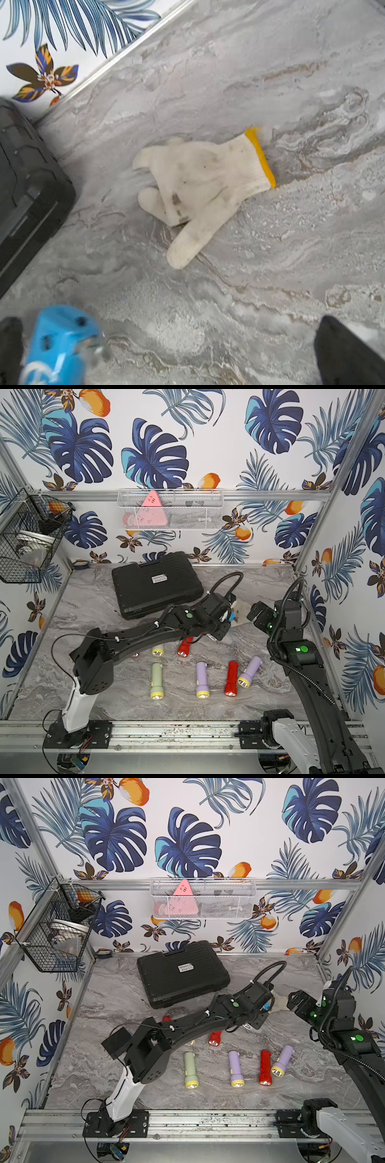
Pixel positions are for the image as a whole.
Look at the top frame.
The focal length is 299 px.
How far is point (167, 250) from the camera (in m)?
0.37
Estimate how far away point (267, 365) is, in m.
0.28
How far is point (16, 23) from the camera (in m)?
0.49
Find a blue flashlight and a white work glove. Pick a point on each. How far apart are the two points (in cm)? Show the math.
Blue flashlight: pixel (52, 361), depth ≈ 18.6 cm
White work glove: pixel (200, 186), depth ≈ 35.4 cm
Offset in the image plane ≈ 14.1 cm
Depth offset = 35.4 − 18.6 = 16.8 cm
Distance = √(offset in the image plane² + depth offset²) = √(14.1² + 16.8²) = 21.9 cm
